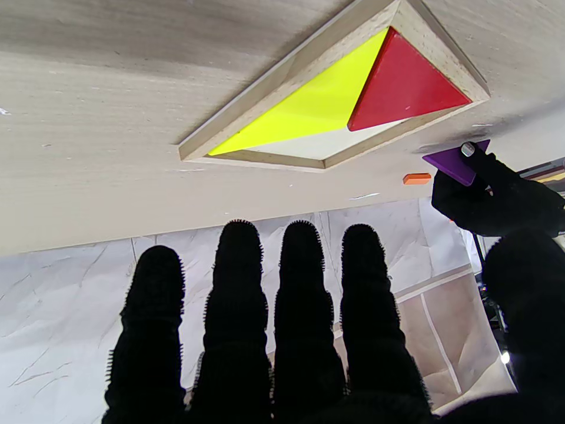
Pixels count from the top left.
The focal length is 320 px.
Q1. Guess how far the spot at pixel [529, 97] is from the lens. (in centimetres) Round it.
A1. Close to 27 centimetres.

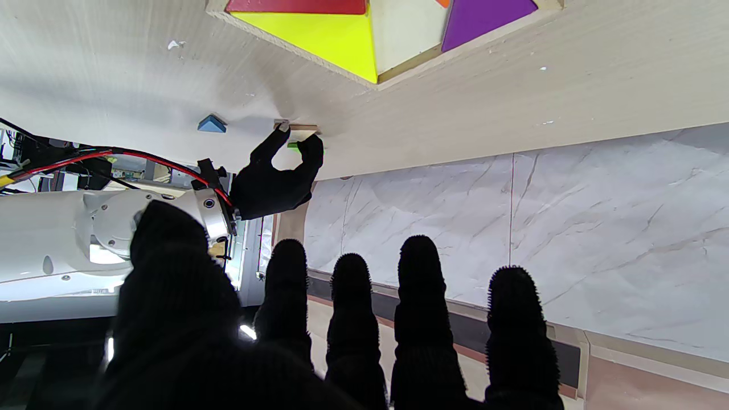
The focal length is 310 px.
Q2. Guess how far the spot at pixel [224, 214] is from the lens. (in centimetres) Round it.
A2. Close to 40 centimetres.

